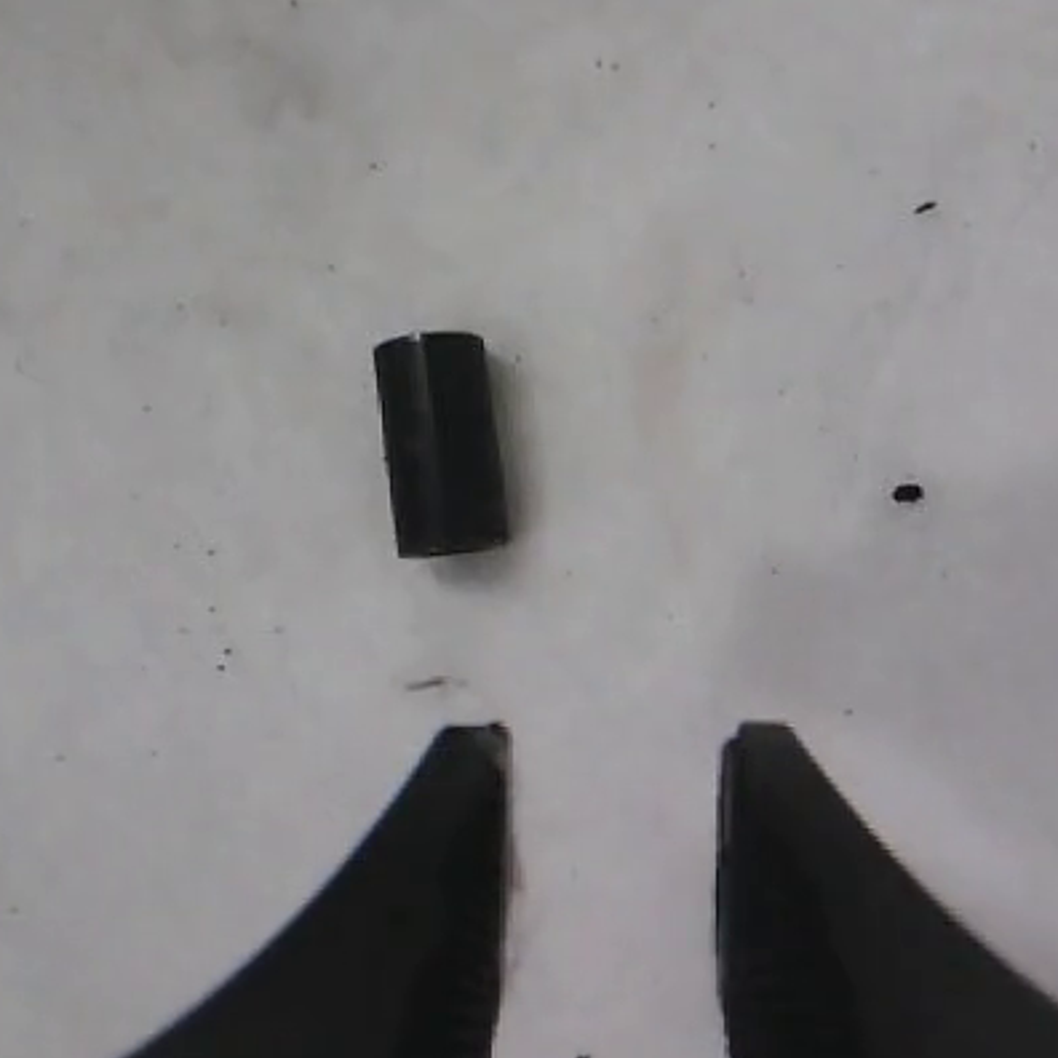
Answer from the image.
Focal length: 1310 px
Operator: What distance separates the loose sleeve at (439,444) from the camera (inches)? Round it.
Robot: around 8 inches
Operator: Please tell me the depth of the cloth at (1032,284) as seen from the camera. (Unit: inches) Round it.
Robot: around 8 inches
